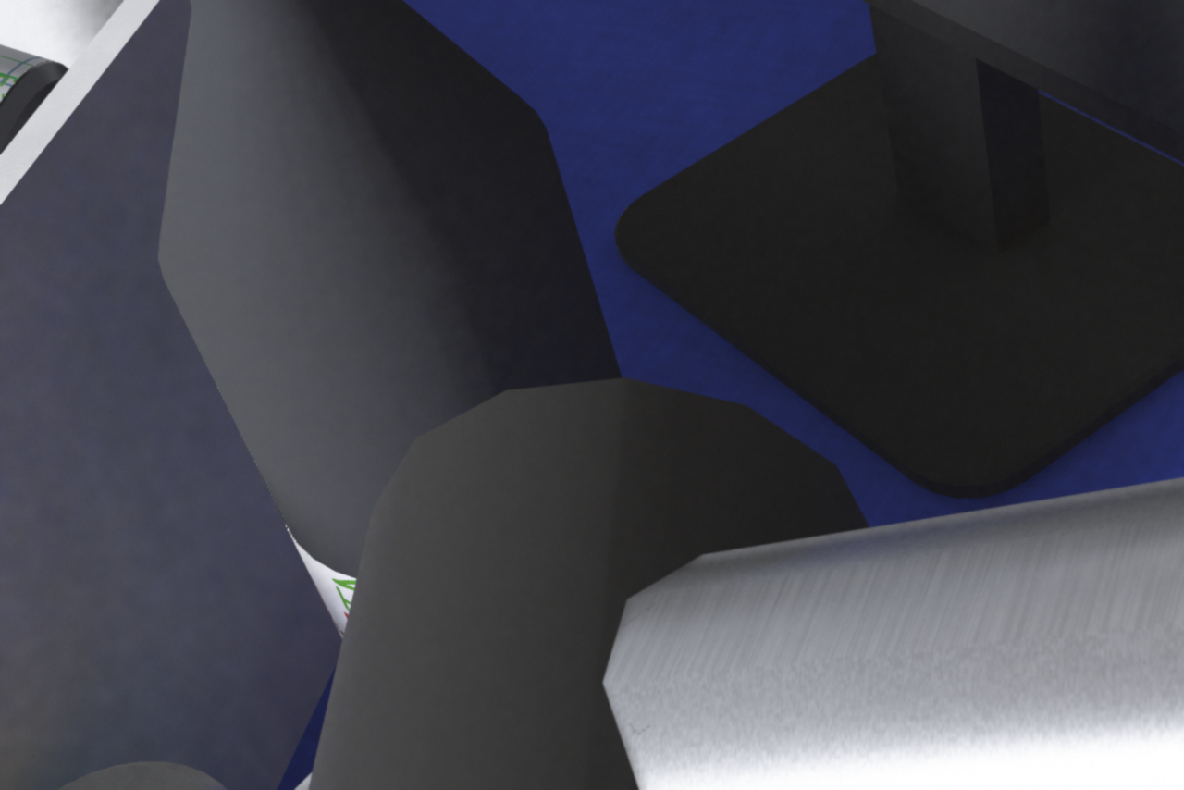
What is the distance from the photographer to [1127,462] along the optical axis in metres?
0.62

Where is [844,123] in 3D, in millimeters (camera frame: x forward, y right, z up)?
(768, 101, 109)

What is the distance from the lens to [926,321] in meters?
0.67

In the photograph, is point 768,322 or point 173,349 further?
point 768,322

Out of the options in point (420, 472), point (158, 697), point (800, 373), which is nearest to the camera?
point (420, 472)

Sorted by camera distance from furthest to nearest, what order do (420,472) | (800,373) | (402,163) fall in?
1. (800,373)
2. (402,163)
3. (420,472)

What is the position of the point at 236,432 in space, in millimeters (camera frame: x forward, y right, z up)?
(570, -106, -11)

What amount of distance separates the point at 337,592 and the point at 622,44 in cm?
47.1

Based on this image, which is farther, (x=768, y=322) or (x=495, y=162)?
(x=768, y=322)

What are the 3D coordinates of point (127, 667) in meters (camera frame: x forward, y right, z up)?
(0.523, -0.127, -0.074)

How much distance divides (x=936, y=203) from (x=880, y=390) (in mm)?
92

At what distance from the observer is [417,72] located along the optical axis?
0.38m

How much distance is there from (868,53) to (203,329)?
0.48 metres

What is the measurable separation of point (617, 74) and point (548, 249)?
464mm

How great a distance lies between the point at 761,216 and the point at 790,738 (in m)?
0.52

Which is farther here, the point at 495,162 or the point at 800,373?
the point at 800,373

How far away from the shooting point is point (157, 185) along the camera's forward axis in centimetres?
52.8

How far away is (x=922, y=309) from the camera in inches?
26.67

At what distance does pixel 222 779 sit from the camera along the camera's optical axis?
57.1 centimetres

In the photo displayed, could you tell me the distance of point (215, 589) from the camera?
1.848 ft

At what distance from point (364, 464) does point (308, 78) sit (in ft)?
0.28

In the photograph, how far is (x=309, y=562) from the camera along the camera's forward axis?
0.45m

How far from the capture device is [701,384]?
27.19 inches
